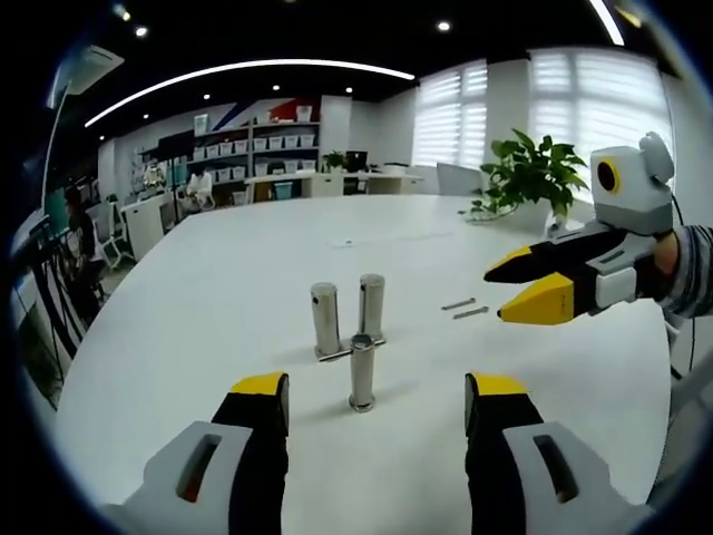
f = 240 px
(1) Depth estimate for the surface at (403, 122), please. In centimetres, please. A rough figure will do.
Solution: 400 centimetres
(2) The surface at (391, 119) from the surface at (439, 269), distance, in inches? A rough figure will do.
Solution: 204 inches
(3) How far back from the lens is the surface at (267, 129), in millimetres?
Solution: 3834 millimetres
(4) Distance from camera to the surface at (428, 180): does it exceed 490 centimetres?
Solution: nope
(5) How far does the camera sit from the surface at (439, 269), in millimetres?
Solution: 360 millimetres
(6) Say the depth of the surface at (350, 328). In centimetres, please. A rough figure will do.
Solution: 23 centimetres
